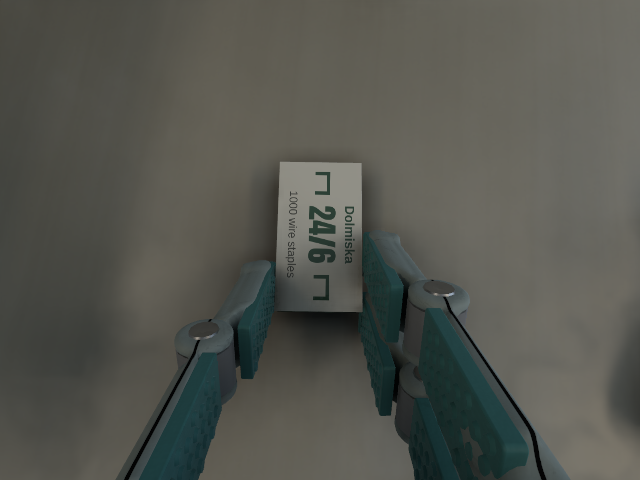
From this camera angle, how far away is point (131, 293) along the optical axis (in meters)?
0.16

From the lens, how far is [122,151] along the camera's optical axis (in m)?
0.17

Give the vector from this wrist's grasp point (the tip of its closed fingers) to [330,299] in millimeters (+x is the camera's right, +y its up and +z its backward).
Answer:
(5, 0, -9)

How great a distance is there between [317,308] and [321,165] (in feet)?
0.19

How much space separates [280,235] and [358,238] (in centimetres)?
3.1

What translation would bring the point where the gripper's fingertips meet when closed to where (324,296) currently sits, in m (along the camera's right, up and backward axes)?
(0.002, 0.001, -0.010)

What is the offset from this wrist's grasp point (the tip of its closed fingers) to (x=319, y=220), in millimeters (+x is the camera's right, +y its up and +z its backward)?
(0, 31, -15)

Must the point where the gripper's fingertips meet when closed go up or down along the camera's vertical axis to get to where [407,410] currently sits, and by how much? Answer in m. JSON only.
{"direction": "down", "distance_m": 0.023}

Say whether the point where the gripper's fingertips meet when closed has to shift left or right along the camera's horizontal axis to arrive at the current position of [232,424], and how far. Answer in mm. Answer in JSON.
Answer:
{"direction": "left", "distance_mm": 35}

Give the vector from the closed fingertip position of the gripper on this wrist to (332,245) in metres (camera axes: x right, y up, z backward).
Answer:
(0.005, 0.021, -0.013)

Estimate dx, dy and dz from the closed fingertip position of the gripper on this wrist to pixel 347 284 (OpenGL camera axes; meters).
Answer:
(0.011, 0.006, -0.011)

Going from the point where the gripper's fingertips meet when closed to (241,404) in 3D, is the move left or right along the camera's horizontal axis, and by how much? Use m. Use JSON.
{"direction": "left", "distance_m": 0.032}

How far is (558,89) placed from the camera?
17.5 centimetres

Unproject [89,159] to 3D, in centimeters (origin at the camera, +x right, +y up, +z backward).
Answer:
(-10.9, 3.8, -16.8)

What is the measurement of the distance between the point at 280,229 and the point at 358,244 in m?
0.03

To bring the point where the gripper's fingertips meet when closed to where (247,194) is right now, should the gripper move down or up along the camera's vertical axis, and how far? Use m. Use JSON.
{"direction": "up", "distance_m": 0.044}

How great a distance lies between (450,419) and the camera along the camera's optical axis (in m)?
0.07

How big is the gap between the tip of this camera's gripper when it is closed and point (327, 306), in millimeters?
10

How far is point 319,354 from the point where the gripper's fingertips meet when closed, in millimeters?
34

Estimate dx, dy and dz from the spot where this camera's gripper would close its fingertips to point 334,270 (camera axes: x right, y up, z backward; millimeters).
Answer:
(6, 11, -12)
